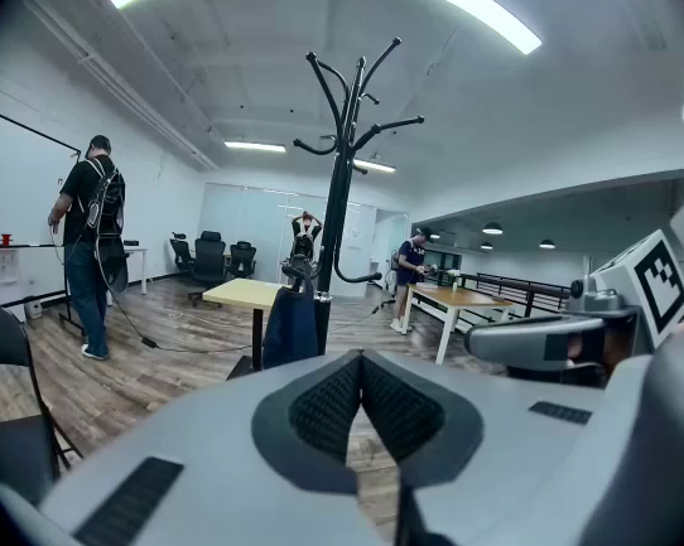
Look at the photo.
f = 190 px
The estimated depth of the stand @ (338, 184) from the camera is 0.44 meters.
Checking the surface at (507, 148) against the surface at (516, 357), the one with less depth is the surface at (516, 357).
From the camera's viewpoint, the closer of the surface at (275, 310) and the surface at (312, 159) is the surface at (275, 310).
